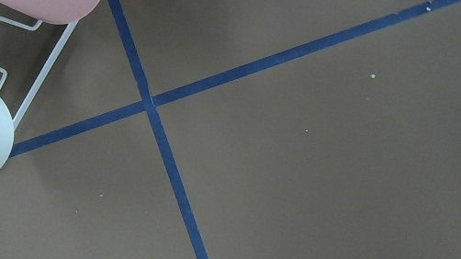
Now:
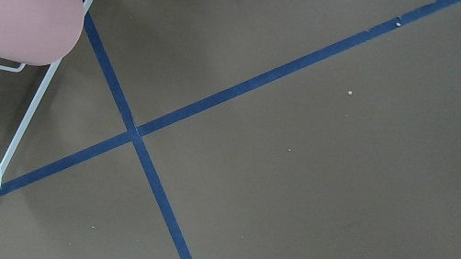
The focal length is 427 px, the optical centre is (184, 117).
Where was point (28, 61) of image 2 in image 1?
[47, 17]
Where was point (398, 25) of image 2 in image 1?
[427, 10]
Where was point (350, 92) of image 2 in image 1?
[373, 76]
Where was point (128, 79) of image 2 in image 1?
[146, 46]
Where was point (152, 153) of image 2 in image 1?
[167, 125]
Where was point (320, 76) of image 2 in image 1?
[344, 57]
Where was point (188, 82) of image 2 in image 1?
[208, 53]
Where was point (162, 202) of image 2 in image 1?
[173, 175]
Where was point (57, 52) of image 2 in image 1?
[77, 11]
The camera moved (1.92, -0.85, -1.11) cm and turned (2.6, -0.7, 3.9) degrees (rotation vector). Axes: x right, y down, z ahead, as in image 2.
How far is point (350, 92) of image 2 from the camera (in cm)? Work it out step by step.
Same point in image 1: (373, 76)
Lens distortion: small
Without the rotation = (373, 76) rotated by (-2.6, 0.7, -3.9) degrees = (376, 82)
Parallax in x = 376 - 350 = 26 px
Pixels from centre = 376 - 184 = 192 px
Depth = (focal length · move right - pixels from centre · move ahead) / parallax = (427 · 1.92 - 192 · (-1.11)) / 26 = (819.84 - (-213.12)) / 26 = 1032.96 / 26 = 39.7 cm
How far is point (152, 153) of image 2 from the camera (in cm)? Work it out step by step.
Same point in image 1: (167, 125)
Lens distortion: small
Without the rotation = (167, 125) rotated by (-2.6, 0.7, -3.9) degrees = (173, 145)
Parallax in x = 173 - 152 = 21 px
Pixels from centre = 173 - 184 = -11 px
Depth = (focal length · move right - pixels from centre · move ahead) / parallax = (427 · 1.92 - (-11) · (-1.11)) / 21 = (819.84 - 12.21) / 21 = 807.63 / 21 = 38.5 cm
